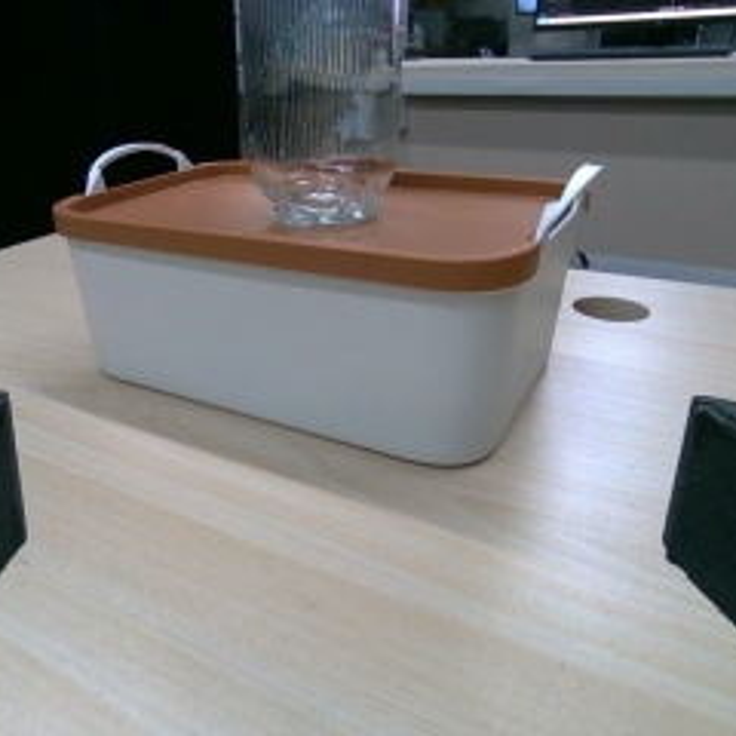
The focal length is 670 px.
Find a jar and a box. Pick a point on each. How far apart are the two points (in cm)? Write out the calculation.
Jar: pixel (323, 105), depth ≈ 31.1 cm
Box: pixel (320, 348), depth ≈ 29.9 cm
Difference across the image ≈ 11.4 cm
Depth difference = 31.1 - 29.9 = 1.2 cm
Straight-line distance = √(difference across the image² + depth difference²) = √(11.4² + 1.2²) = 11.5 cm
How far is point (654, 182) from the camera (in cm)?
143.1
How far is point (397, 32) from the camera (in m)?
0.312
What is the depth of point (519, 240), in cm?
28.9
